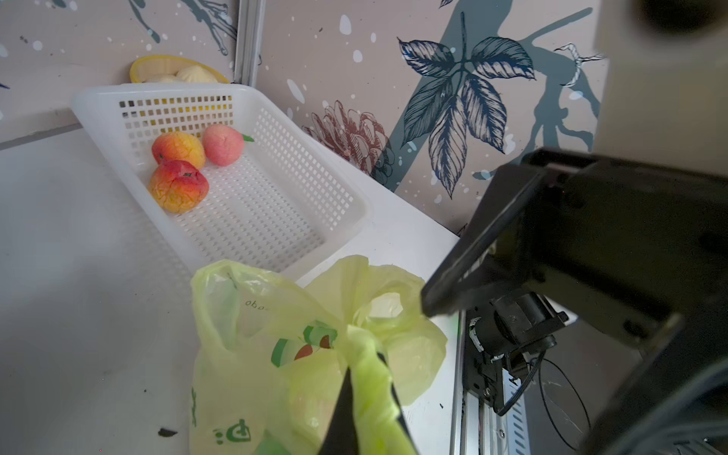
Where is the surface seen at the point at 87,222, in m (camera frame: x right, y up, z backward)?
(-0.351, 0.000, -0.326)

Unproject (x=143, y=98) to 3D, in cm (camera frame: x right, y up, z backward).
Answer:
(-31.5, 16.7, -36.7)

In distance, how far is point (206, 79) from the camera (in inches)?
20.03

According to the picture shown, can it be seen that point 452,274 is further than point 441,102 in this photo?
No

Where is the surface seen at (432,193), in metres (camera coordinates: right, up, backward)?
(0.195, 0.076, -0.715)

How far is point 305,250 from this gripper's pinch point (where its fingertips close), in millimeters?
353

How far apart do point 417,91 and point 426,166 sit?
0.566 feet

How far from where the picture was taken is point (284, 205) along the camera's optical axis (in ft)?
1.556

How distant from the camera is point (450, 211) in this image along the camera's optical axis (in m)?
0.724

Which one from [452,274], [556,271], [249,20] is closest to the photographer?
[452,274]

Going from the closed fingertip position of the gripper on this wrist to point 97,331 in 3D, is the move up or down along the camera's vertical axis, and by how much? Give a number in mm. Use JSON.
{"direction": "down", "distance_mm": 57}

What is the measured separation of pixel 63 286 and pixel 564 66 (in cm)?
80.8

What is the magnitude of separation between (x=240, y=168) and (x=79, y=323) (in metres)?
0.297

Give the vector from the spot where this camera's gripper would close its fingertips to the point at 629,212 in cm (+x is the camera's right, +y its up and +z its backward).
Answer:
(10.8, 5.4, -0.8)

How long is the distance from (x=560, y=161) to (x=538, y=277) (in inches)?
2.34

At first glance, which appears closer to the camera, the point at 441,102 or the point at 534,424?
the point at 534,424

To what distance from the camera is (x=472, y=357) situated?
43.5 centimetres

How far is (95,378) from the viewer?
24.7 cm

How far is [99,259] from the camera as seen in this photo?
30.8 cm

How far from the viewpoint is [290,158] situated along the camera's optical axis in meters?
0.475

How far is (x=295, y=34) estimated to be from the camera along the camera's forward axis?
0.615m

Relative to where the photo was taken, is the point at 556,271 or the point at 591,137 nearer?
the point at 556,271

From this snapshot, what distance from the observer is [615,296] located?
0.376ft

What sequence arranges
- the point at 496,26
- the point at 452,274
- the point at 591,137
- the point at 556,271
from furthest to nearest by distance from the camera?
the point at 591,137 > the point at 496,26 > the point at 556,271 > the point at 452,274

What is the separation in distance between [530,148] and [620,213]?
1.835 ft

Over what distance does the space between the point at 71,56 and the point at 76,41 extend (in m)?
0.023

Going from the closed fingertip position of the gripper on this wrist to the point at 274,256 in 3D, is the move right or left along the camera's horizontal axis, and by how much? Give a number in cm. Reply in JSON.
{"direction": "left", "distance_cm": 13.9}
